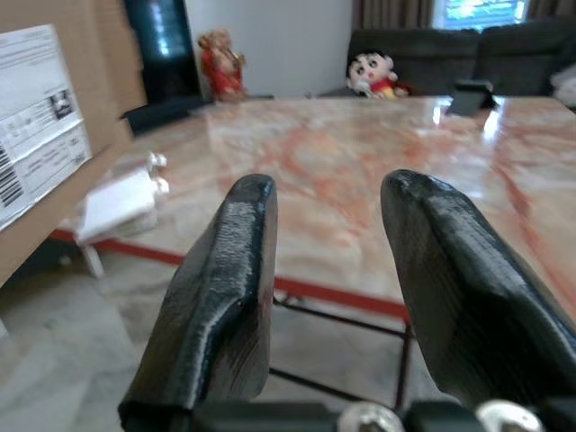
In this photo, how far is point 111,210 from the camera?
414 millimetres

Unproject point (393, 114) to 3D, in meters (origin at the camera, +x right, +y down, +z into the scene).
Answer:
(0.237, -0.210, 0.811)

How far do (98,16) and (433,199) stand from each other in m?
0.27

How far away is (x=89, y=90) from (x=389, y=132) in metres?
0.55

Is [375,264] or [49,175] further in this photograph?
[375,264]

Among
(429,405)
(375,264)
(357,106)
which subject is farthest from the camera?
(357,106)

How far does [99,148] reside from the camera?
0.26 metres

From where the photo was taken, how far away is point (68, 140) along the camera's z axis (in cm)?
22.6

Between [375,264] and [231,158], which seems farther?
[231,158]

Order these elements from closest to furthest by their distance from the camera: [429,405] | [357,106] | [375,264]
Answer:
1. [429,405]
2. [375,264]
3. [357,106]

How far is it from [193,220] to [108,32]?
0.21m

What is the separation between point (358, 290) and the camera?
11.05 inches

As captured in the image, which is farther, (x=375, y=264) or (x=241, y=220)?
(x=375, y=264)

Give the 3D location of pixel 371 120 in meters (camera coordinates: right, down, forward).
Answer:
(0.180, -0.191, 0.783)

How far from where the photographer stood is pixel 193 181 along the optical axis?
527 millimetres

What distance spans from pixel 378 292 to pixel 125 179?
36.3 cm

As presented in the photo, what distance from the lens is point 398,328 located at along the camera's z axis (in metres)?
1.12

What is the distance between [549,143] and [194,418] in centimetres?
66.7

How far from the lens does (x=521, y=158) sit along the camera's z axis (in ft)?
1.66

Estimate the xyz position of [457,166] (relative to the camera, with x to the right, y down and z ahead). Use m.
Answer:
(0.233, -0.059, 0.496)

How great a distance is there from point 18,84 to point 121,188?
0.921 ft

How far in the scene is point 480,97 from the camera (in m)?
0.76

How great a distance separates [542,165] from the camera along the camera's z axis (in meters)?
0.48
